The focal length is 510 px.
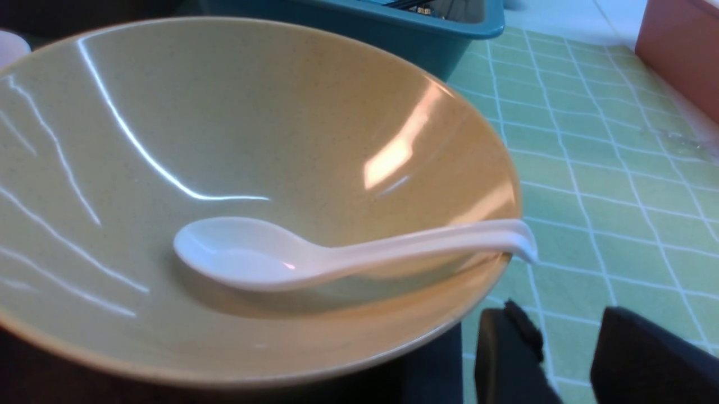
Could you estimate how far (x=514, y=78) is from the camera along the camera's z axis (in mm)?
499

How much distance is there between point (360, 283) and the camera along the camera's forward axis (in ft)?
0.807

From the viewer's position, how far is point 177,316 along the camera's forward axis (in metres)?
0.229

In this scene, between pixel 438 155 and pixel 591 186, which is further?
pixel 591 186

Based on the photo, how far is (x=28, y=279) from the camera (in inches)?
7.54

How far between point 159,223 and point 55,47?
0.315 ft

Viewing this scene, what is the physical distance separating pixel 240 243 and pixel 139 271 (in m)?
0.049

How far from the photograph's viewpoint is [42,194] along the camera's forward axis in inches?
8.92

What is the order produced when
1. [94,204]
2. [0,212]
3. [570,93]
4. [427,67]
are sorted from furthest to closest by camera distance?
[570,93] → [427,67] → [94,204] → [0,212]

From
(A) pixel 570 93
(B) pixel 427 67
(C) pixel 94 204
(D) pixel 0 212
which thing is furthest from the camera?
(A) pixel 570 93

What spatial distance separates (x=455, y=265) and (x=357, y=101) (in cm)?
12.4

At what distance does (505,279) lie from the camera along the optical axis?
0.303m

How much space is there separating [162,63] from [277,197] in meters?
0.093

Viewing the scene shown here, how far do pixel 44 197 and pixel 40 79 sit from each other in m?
0.057

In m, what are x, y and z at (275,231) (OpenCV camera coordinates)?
(-0.050, 0.011, 0.272)

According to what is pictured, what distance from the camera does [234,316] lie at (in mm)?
240

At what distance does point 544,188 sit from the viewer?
37.5cm

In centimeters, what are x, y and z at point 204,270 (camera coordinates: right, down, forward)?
(-8.0, 2.9, 24.7)

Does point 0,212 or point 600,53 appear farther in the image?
point 600,53

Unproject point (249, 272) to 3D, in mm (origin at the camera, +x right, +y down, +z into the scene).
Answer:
(-59, 31, 252)

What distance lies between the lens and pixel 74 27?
39.0 cm

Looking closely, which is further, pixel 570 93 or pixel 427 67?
pixel 570 93

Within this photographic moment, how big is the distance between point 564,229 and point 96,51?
29.7cm
